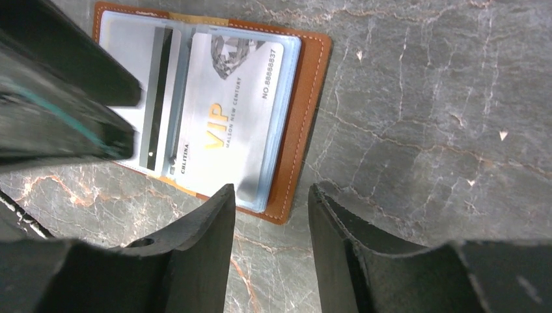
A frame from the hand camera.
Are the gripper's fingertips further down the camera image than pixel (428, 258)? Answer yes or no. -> No
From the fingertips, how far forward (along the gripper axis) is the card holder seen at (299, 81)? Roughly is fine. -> 4 cm
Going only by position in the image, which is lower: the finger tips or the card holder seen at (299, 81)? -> The finger tips
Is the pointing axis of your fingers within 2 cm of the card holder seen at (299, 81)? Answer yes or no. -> No
